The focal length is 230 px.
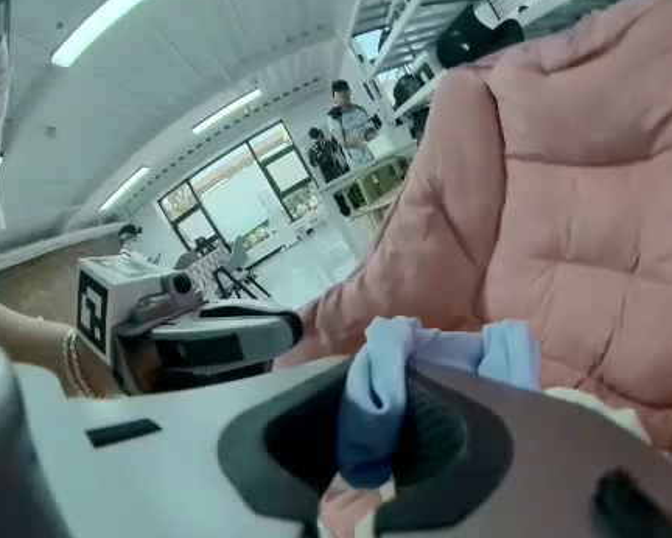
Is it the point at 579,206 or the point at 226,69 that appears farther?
the point at 226,69

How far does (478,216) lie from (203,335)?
411 mm

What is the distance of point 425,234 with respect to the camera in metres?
0.378

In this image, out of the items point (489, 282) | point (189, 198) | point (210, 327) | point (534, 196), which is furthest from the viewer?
point (189, 198)

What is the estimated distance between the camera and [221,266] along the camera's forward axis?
7.393 feet

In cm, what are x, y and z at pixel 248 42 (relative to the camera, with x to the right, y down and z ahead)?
(-126.6, -285.5, 222.3)

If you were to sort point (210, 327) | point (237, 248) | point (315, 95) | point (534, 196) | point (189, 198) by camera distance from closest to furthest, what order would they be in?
1. point (210, 327)
2. point (534, 196)
3. point (237, 248)
4. point (315, 95)
5. point (189, 198)

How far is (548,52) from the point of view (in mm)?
169

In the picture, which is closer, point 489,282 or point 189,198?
point 489,282

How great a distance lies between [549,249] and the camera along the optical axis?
0.263m

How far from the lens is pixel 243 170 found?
478.6cm

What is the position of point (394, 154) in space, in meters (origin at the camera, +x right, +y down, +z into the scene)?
(0.402, -0.813, 1.516)

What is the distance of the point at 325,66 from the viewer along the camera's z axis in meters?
3.691

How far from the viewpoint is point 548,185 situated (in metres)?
0.255

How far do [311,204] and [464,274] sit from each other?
17.065ft

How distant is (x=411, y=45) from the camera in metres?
1.232

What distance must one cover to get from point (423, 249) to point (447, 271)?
0.054 metres

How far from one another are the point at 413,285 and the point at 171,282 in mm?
319

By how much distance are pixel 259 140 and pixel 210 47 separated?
2.623 m

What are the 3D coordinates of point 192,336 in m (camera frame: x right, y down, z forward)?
(-0.106, 0.051, 0.163)

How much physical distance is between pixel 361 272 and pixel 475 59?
1008mm

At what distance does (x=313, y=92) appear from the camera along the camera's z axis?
4283 mm

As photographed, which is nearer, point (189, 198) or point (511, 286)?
point (511, 286)
